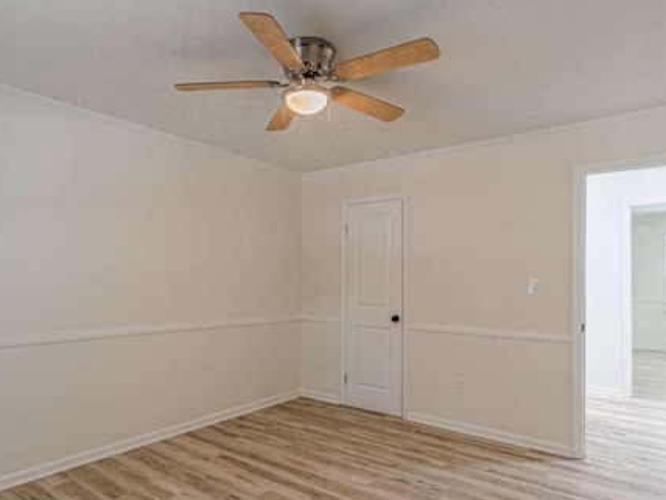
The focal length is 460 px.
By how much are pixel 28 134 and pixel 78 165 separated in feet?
1.15

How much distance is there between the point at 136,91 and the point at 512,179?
294cm

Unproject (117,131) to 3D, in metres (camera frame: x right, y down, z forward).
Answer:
(-1.62, -0.88, 3.32)

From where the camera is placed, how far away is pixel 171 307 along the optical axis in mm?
3672

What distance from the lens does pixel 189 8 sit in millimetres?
1988

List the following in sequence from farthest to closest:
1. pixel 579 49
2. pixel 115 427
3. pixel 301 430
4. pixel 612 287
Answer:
pixel 612 287, pixel 301 430, pixel 115 427, pixel 579 49

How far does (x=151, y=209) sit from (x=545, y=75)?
2.83m

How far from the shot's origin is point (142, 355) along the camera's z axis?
3411mm

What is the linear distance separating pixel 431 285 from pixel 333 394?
1595 mm

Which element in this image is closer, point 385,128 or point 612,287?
point 385,128

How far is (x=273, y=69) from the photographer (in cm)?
256

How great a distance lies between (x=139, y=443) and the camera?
3.33 metres

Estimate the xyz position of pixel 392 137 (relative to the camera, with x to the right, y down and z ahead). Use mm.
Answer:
(474, -911, 3889)

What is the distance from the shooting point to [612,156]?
11.6 feet

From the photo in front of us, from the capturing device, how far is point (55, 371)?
9.41 feet

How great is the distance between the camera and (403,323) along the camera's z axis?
174 inches

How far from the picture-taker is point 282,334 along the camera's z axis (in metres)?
4.81

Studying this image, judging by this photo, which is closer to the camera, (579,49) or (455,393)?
(579,49)

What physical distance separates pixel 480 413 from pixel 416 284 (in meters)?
1.24

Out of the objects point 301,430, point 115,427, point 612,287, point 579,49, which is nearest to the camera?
point 579,49

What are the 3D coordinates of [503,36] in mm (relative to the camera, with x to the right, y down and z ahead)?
(796, -1006, 2332)

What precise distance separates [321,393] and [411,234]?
196 cm

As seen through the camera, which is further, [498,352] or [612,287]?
[612,287]
